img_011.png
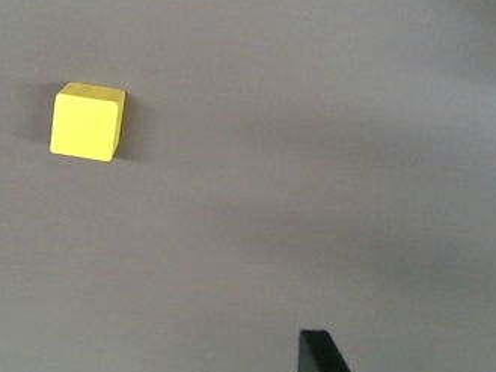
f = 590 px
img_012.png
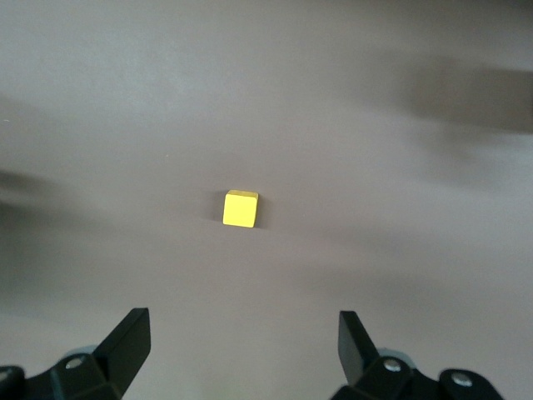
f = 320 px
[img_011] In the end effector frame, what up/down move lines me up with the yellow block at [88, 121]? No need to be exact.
Up 3 centimetres.
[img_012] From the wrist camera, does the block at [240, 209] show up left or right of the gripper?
Left.
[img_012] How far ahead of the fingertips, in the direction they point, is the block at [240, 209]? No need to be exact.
Roughly 35 centimetres.
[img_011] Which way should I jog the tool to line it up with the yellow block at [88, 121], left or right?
Left.
